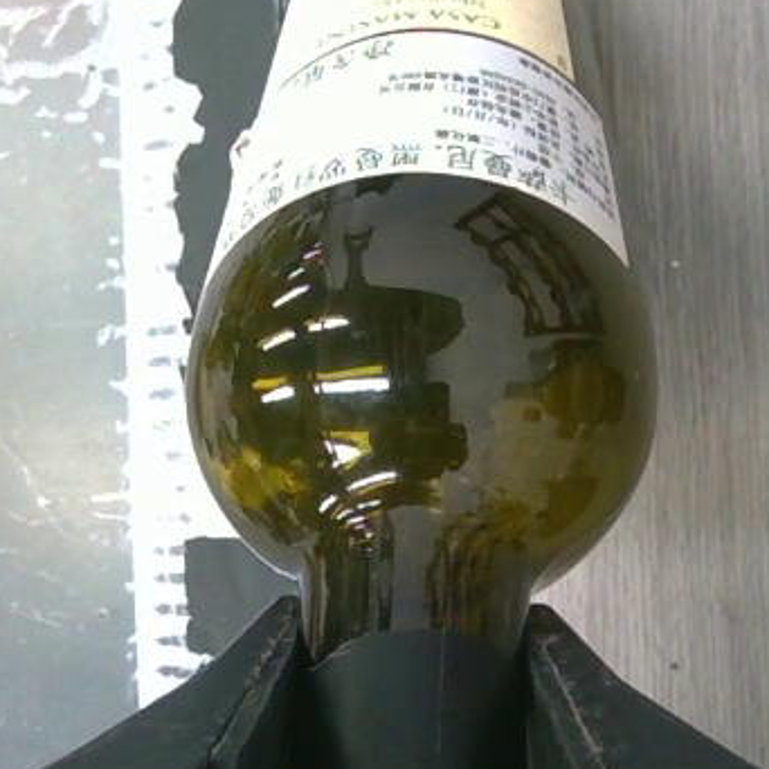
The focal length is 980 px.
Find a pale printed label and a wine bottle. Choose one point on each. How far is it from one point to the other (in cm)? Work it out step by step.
Pale printed label: pixel (417, 100), depth ≈ 14.2 cm
Wine bottle: pixel (423, 345), depth ≈ 12.5 cm
Difference in the image plane ≈ 3.9 cm
Depth difference = 14.2 − 12.5 = 1.7 cm
Distance = √(difference in the image plane² + depth difference²) = √(3.9² + 1.7²) = 4.3 cm
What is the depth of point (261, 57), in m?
0.324
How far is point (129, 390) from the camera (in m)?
0.346
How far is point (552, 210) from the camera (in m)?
0.135
